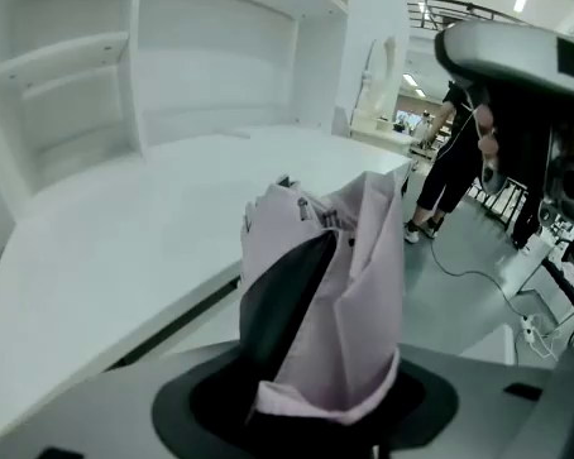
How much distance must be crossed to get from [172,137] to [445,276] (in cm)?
185.5

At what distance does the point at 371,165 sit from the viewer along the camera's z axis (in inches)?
17.33

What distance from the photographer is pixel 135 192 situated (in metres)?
0.24

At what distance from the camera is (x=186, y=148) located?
0.44m

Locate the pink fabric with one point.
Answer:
(338, 285)

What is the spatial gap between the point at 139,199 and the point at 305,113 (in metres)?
0.80

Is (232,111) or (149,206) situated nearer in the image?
(149,206)

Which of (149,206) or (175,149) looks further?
(175,149)

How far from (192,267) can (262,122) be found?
2.585 feet

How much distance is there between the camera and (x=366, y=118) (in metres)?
1.28

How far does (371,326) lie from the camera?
2.78 inches

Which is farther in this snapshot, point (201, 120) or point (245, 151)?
point (201, 120)

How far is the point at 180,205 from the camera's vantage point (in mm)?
220

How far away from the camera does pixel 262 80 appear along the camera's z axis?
26.23 inches

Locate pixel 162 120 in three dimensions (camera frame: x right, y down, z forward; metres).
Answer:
(-0.378, -0.332, 0.491)

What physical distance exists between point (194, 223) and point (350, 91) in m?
1.43

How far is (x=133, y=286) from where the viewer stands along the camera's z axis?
124mm

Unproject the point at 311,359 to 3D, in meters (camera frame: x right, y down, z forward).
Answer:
(0.010, 0.056, 0.071)
